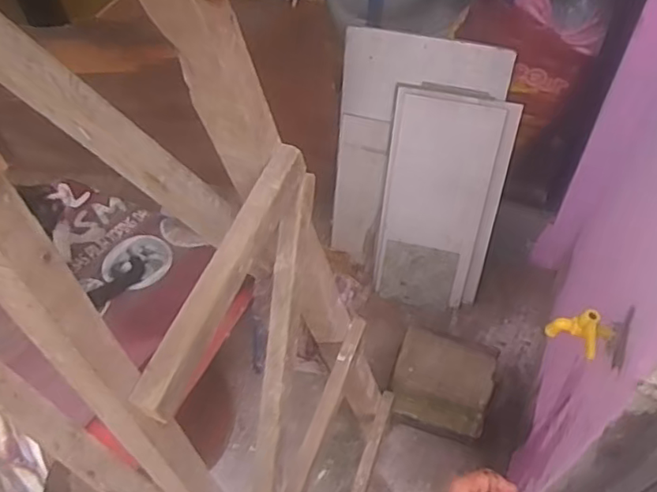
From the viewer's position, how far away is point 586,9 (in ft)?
4.304

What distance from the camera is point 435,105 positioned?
1.475 metres

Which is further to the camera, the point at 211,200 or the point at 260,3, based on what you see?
the point at 260,3

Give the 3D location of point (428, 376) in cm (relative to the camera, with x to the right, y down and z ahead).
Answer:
(24.9, 32.5, 149.0)

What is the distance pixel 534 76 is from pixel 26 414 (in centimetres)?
126.4

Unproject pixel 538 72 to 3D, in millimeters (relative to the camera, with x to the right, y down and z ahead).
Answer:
(495, -408, 1409)

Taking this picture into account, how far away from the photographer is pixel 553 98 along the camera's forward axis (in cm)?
145.7

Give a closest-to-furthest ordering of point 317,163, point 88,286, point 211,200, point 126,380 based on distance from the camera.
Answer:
point 126,380, point 211,200, point 88,286, point 317,163

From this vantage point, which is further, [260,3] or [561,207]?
[561,207]

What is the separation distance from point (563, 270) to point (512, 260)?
0.477 feet

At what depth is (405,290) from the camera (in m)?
1.756

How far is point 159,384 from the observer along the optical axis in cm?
54.4

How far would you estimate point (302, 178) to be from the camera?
74.2 cm

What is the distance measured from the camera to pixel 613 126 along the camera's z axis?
51.76 inches

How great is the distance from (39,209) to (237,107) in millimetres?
492

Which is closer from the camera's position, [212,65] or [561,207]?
[212,65]

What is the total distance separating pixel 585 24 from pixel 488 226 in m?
0.544

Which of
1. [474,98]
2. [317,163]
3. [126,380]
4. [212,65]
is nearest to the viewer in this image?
[126,380]

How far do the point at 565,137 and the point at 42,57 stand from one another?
3.994 ft

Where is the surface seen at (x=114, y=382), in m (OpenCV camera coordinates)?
(-0.186, 0.118, 0.520)

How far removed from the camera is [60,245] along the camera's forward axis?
3.432 feet

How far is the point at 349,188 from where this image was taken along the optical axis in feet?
5.746

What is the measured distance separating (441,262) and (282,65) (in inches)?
27.81
